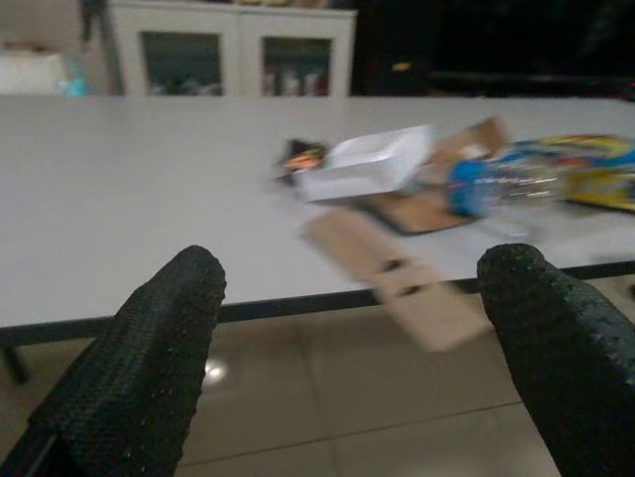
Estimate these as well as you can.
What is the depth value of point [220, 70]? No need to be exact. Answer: 122 cm
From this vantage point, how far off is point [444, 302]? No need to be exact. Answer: 28 cm
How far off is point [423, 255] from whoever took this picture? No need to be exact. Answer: 33 cm
